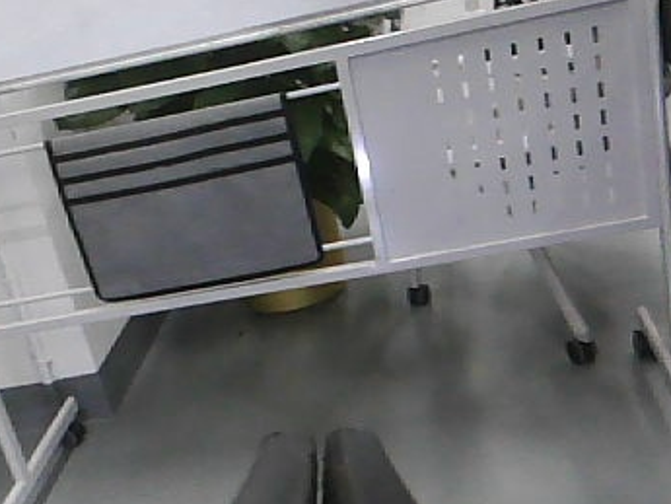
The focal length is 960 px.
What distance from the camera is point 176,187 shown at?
1.54 meters

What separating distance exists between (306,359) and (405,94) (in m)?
0.89

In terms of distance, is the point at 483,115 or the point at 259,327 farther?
the point at 259,327

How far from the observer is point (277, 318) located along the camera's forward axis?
245.6cm

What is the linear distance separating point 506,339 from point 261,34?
95.9cm

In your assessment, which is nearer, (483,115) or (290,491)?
(290,491)

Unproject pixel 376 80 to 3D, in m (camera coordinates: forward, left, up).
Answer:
(1.475, -0.062, 0.261)

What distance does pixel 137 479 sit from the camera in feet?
6.21

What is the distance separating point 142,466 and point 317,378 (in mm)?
421

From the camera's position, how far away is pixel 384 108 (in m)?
1.49

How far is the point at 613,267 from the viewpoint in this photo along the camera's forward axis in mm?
2314

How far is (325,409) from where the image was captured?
78.09 inches

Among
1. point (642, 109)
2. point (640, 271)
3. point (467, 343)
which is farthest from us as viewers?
point (640, 271)

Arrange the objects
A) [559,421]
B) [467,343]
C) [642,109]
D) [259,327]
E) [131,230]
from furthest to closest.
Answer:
1. [259,327]
2. [467,343]
3. [559,421]
4. [131,230]
5. [642,109]

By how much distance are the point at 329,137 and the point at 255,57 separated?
0.55 metres

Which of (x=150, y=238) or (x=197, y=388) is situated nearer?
(x=150, y=238)

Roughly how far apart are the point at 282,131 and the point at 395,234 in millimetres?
254

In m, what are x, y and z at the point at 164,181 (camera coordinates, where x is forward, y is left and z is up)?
(1.538, 0.274, 0.112)

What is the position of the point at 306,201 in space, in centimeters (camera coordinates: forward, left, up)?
(154.1, 4.7, 8.1)

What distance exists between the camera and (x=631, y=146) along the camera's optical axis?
4.877ft

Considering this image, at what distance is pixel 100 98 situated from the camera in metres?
1.49

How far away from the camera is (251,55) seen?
5.169ft

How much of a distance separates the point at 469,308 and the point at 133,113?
3.224ft
